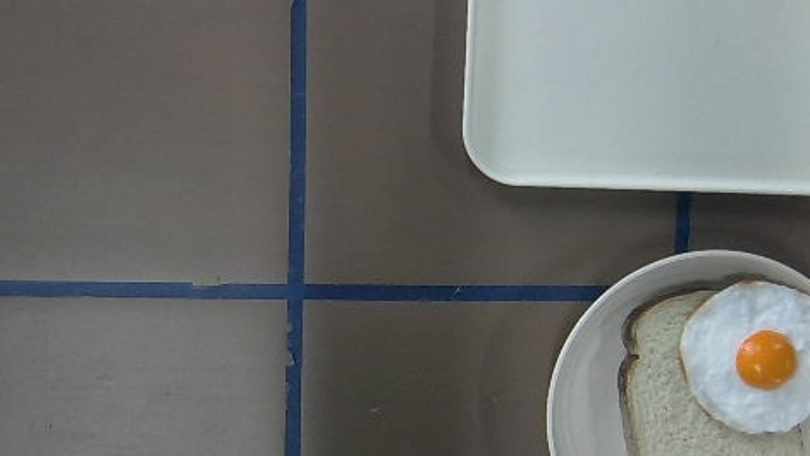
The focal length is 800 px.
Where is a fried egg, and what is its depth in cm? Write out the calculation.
Location: (759, 343)
Opposite edges: (715, 418), (800, 291)
Span in pixels = sqrt((800 - 715)^2 + (418 - 291)^2) = 153 px
True span: about 9.1 cm
Depth = focal length * true span / span in pixels = 800 * 9.1 / 153 = 47.6 cm
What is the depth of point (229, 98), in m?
0.488
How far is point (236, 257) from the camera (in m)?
0.493
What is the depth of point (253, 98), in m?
0.488
